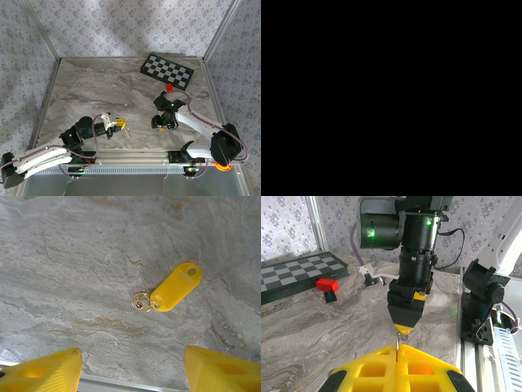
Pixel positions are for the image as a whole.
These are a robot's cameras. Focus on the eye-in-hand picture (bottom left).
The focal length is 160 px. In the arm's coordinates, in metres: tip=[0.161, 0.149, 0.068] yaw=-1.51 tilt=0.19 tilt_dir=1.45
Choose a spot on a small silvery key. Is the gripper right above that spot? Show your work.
Small silvery key: at (141, 302)
Going straight down, the gripper lands at: (143, 309)
Gap right in the image ≈ -0.003 m
Gap up in the image ≈ 0.007 m
Image right, in the arm's axes = (cos(yaw), sin(yaw)) = (cos(-1.51), sin(-1.51)) = (0.061, -0.998)
Image up, in the arm's axes = (-sin(yaw), cos(yaw)) = (0.998, 0.061)
Move = gap right * image right + gap up * image up = -0.003 * (0.061, -0.998) + 0.007 * (0.998, 0.061) = (0.007, 0.003) m
Goal = tip + move = (0.161, 0.149) + (0.007, 0.003) = (0.168, 0.152) m
Distance to move = sqrt(0.007^2 + 0.003^2) = 0.008 m
Lined up (within 0.02 m)? 0.008 < 0.02, so yes
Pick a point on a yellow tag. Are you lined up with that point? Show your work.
Yellow tag: at (176, 286)
Going straight down, the gripper lands at: (143, 309)
Gap right in the image ≈ 0.026 m
Gap up in the image ≈ 0.023 m
Image right, in the arm's axes = (cos(yaw), sin(yaw)) = (cos(-1.51), sin(-1.51)) = (0.061, -0.998)
Image up, in the arm's axes = (-sin(yaw), cos(yaw)) = (0.998, 0.061)
Move = gap right * image right + gap up * image up = 0.026 * (0.061, -0.998) + 0.023 * (0.998, 0.061) = (0.025, -0.025) m
Goal = tip + move = (0.161, 0.149) + (0.025, -0.025) = (0.186, 0.124) m
Distance to move = sqrt(0.025^2 + (-0.025)^2) = 0.035 m
Lined up (within 0.02 m)? 0.035 >= 0.02, so no
